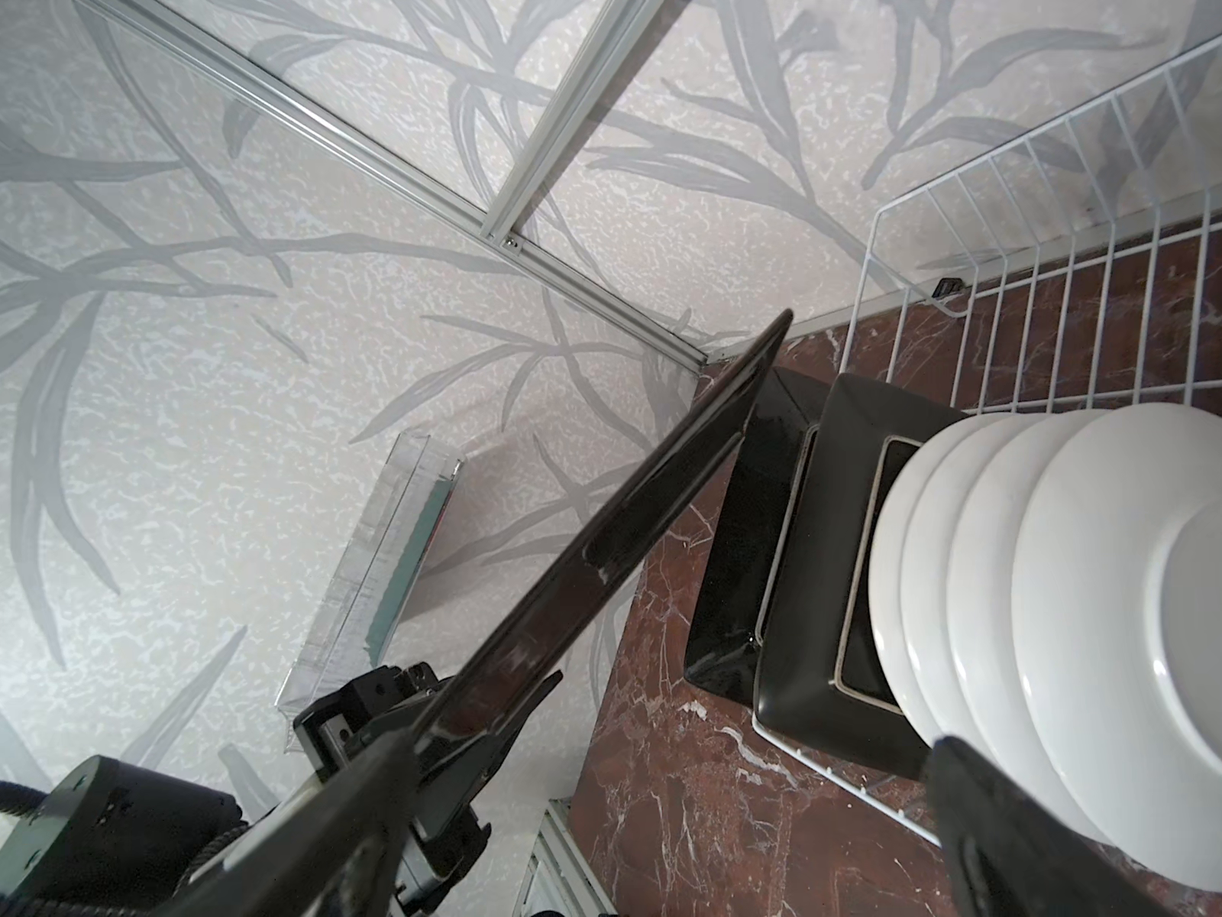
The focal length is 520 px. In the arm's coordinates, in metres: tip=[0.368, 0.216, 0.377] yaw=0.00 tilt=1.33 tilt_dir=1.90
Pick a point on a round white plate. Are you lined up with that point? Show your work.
Round white plate: pixel (1188, 625)
Going straight down, the gripper lands at: (1142, 844)
Error right in the image ≈ 0.053 m
Error up in the image ≈ 0.063 m
Image right, in the arm's axes = (cos(yaw), sin(yaw)) = (cos(0.00), sin(0.00)) = (1.000, 0.000)
Image up, in the arm's axes = (-sin(yaw), cos(yaw)) = (0.000, 1.000)
Move = error right · image right + error up · image up = 0.053 · (1.000, 0.000) + 0.063 · (0.000, 1.000) = (0.053, 0.063) m
New position = tip + move = (0.368, 0.216) + (0.053, 0.063) = (0.421, 0.279) m
Distance to move = √(0.053² + 0.063²) = 0.082 m
Lined up (within 0.02 m)? 0.082 ≥ 0.02, so no
